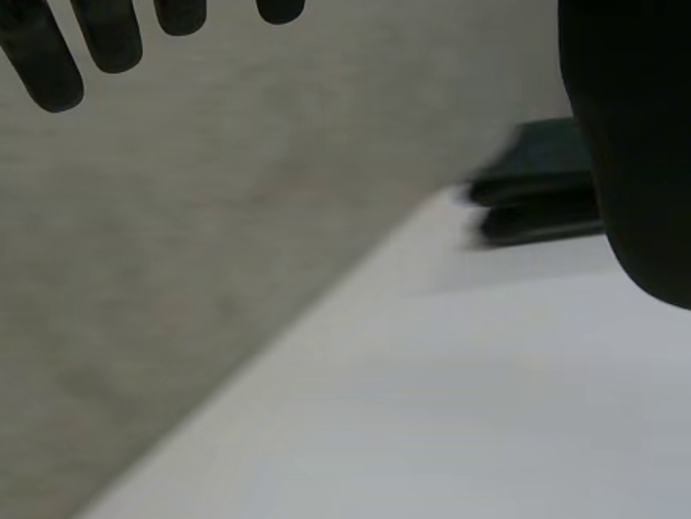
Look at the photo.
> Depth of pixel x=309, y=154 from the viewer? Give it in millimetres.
I'd estimate 829mm.
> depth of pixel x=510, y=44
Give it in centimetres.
The depth is 119.8cm.
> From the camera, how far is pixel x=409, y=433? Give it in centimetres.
44.4cm or so.
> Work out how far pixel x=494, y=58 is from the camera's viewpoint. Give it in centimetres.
The camera is 115.5cm from pixel x=494, y=58.
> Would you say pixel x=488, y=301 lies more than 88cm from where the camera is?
nope
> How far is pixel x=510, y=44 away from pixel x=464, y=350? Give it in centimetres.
87.1cm or so.
